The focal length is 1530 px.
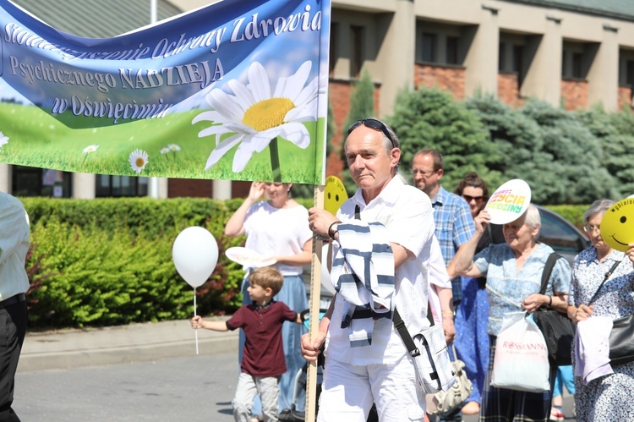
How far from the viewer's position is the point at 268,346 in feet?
36.9

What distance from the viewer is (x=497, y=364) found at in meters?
9.74

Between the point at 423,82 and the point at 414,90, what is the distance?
4.80 ft

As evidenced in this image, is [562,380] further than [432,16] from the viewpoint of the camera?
No

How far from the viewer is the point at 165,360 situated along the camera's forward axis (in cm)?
1733

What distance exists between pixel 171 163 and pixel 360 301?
1.78 m

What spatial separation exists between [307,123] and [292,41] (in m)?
0.43

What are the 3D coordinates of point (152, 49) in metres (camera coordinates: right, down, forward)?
(-0.87, -0.86, 8.11)

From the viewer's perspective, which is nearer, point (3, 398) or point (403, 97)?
point (3, 398)

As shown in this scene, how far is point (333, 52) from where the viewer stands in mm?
47443

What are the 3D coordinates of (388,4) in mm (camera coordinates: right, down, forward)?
(2182, -6301, 46745)

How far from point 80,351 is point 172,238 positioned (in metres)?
5.47

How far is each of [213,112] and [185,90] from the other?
228 mm

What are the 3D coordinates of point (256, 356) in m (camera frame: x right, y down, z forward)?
(-0.44, 1.06, 11.19)

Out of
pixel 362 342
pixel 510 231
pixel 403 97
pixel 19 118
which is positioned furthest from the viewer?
pixel 403 97

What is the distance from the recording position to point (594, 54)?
5769 cm

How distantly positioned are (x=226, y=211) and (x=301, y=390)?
38.7 ft

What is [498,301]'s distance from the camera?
398 inches

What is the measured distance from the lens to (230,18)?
7909 millimetres

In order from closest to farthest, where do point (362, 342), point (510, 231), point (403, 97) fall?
point (362, 342)
point (510, 231)
point (403, 97)

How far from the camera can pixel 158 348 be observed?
1738cm

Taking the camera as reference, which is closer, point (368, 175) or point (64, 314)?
point (368, 175)

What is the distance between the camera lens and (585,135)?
48.3 m
